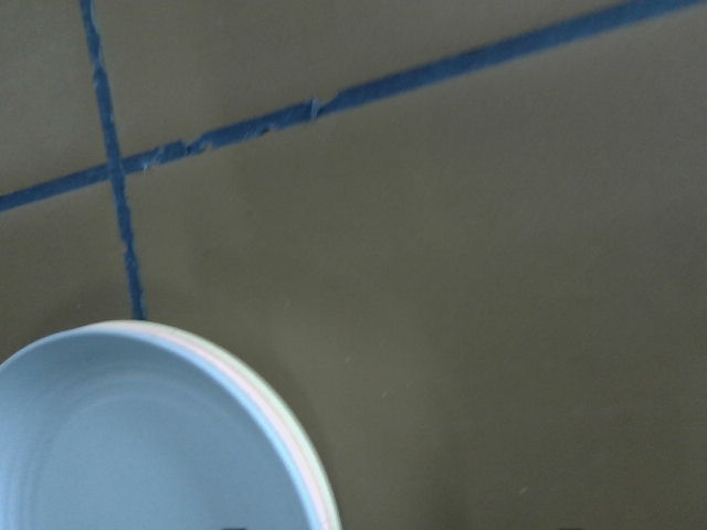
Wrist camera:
Can you tell how far point 393,108 is from the camera? Answer in a sentence.
Answer:
Measured from the camera, point 393,108 is 24.1 cm away.
How far does point 28,157 lie from the point of view of this shot? Answer in a sentence.
Answer:
The picture puts point 28,157 at a depth of 31.2 cm.
What's the camera depth reading for point 224,430? Answer in a sentence.
Answer:
In camera coordinates, point 224,430 has a depth of 26.2 cm.
What's the 3D distance point 28,157 to point 345,133? Answer in a sentence.
Answer:
The vector from point 28,157 to point 345,133 has a length of 20.5 cm.
Tell me how far into the scene point 30,23 sits, measured from the camera. Answer in a sentence.
Answer:
From the viewpoint of this photo, point 30,23 is 30.8 cm away.
Point 652,31 vs point 240,205: is the first one nearer the camera?
Answer:
yes
